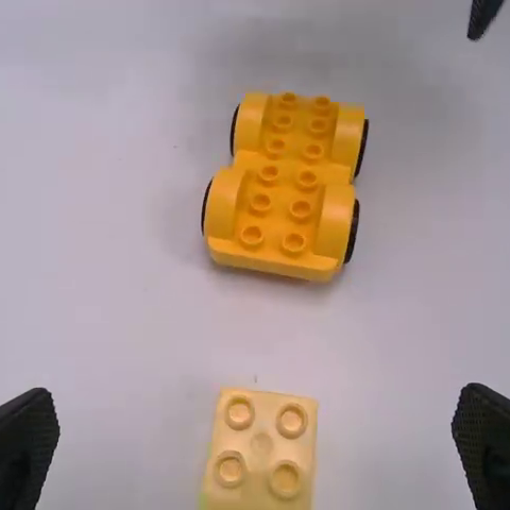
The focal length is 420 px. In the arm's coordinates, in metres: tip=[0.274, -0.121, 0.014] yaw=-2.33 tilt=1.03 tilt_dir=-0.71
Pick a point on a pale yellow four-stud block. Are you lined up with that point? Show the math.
Pale yellow four-stud block: at (260, 452)
Where the gripper would land if lowered vertically: (266, 436)
Gap right in the picture ≈ -0.002 m
Gap up in the picture ≈ -0.004 m
Picture right, in the arm's axes = (cos(yaw), sin(yaw)) = (cos(-2.33), sin(-2.33)) = (-0.688, -0.725)
Picture up, in the arm's axes = (-sin(yaw), cos(yaw)) = (0.725, -0.688)
Move = gap right × picture right + gap up × picture up = -0.002 × (-0.688, -0.725) + (-0.004) × (0.725, -0.688) = (-0.002, 0.004) m
Goal = tip + move = (0.274, -0.121) + (-0.002, 0.004) = (0.272, -0.117) m
Distance to move = √((-0.002)² + 0.004²) = 0.004 m
Lined up (within 0.02 m)? 0.004 < 0.02, so yes
